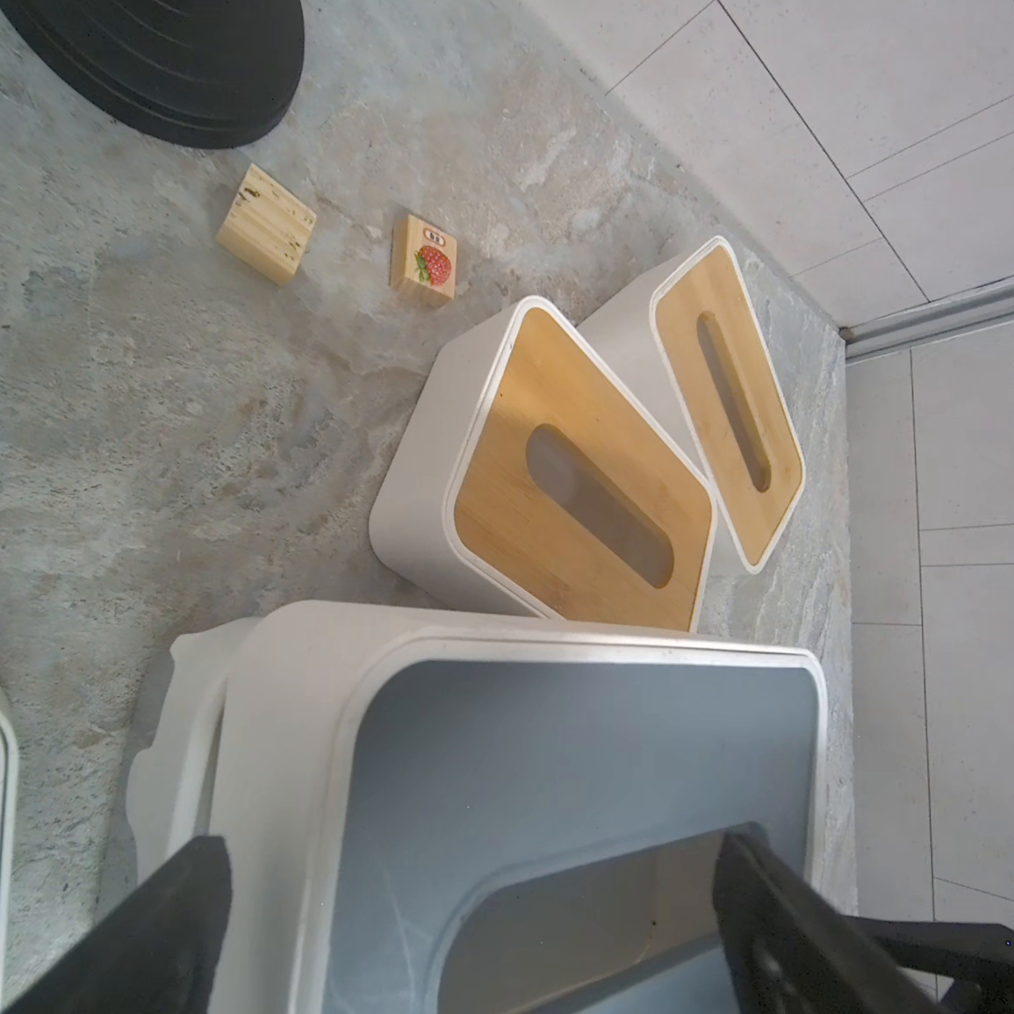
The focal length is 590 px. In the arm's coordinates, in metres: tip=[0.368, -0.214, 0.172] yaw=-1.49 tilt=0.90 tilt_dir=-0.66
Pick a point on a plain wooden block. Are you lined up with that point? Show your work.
Plain wooden block: at (270, 219)
Going straight down, the gripper lands at: (196, 721)
Offset right in the picture ≈ 0.010 m
Offset up in the picture ≈ 0.179 m
Picture right, in the arm's axes = (cos(yaw), sin(yaw)) = (cos(-1.49), sin(-1.49)) = (0.081, -0.997)
Picture up, in the arm's axes = (-sin(yaw), cos(yaw)) = (0.997, 0.081)
Move = offset right * picture right + offset up * picture up = 0.010 * (0.081, -0.997) + 0.179 * (0.997, 0.081) = (0.179, 0.005) m
New position = tip + move = (0.368, -0.214) + (0.179, 0.005) = (0.547, -0.209) m
Length of the move = sqrt(0.179^2 + 0.005^2) = 0.179 m
Lined up (within 0.02 m)? 0.179 >= 0.02, so no
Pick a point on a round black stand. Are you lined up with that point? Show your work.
Round black stand: at (177, 44)
Going straight down, the gripper lands at: (196, 721)
Offset right in the picture ≈ -0.027 m
Offset up in the picture ≈ 0.229 m
Picture right, in the arm's axes = (cos(yaw), sin(yaw)) = (cos(-1.49), sin(-1.49)) = (0.081, -0.997)
Picture up, in the arm's axes = (-sin(yaw), cos(yaw)) = (0.997, 0.081)
Move = offset right * picture right + offset up * picture up = -0.027 * (0.081, -0.997) + 0.229 * (0.997, 0.081) = (0.226, 0.045) m
New position = tip + move = (0.368, -0.214) + (0.226, 0.045) = (0.594, -0.169) m
Length of the move = sqrt(0.226^2 + 0.045^2) = 0.230 m
Lined up (within 0.02 m)? 0.230 >= 0.02, so no
